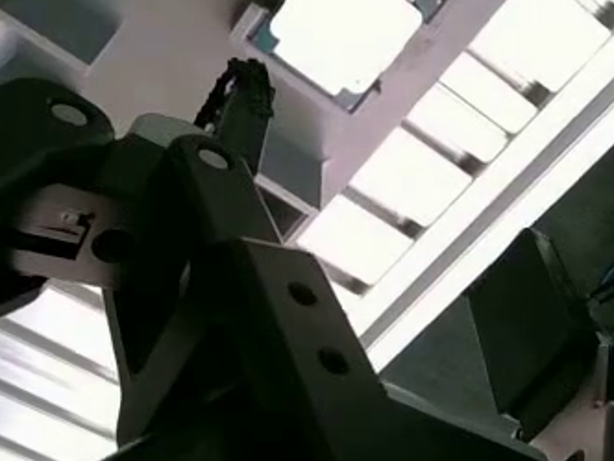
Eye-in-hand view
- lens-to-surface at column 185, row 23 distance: 272 mm
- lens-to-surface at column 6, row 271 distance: 103 mm
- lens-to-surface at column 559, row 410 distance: 124 mm
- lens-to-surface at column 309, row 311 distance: 88 mm
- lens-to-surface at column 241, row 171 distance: 115 mm
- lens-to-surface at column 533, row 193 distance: 314 mm
